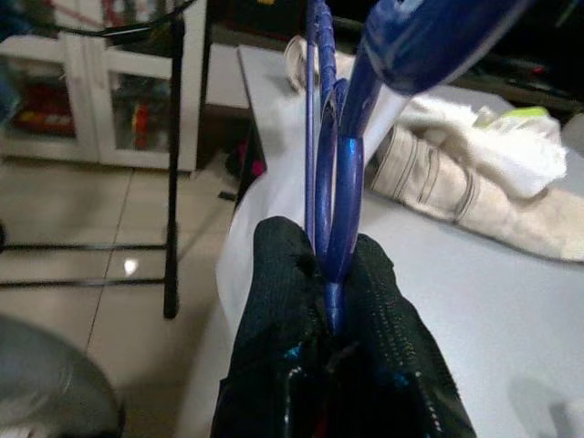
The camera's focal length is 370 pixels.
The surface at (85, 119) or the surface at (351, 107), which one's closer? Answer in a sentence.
The surface at (351, 107) is nearer the lens.

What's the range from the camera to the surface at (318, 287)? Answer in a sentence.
I'd say 7.1cm.

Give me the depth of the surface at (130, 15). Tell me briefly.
107.4cm.

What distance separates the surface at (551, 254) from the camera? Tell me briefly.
Somewhere near 41.2cm.

